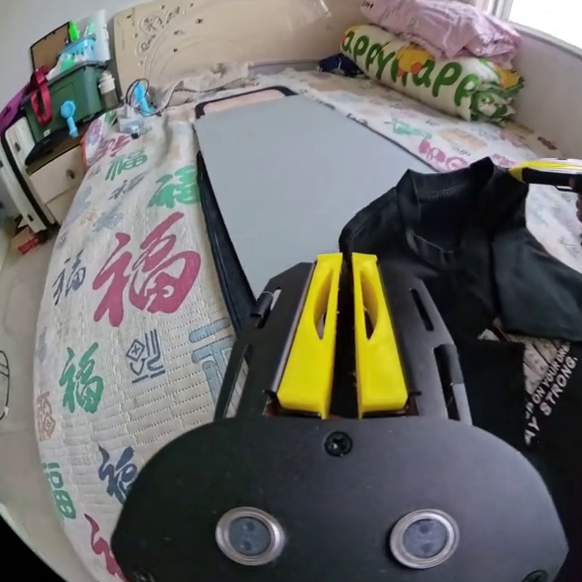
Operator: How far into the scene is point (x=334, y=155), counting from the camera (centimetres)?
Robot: Relative to the camera, point (x=334, y=155) sits at a depth of 67.4 centimetres.
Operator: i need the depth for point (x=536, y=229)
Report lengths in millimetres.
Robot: Point (x=536, y=229) lies at roughly 475 millimetres from the camera.
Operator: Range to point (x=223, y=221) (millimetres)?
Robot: In camera coordinates, point (x=223, y=221) has a depth of 556 millimetres.
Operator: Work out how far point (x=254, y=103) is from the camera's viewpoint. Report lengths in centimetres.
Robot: Seen from the camera, point (x=254, y=103) lies at a depth of 105.6 centimetres.
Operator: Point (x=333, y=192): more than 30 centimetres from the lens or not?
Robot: Yes
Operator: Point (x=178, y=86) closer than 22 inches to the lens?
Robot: No
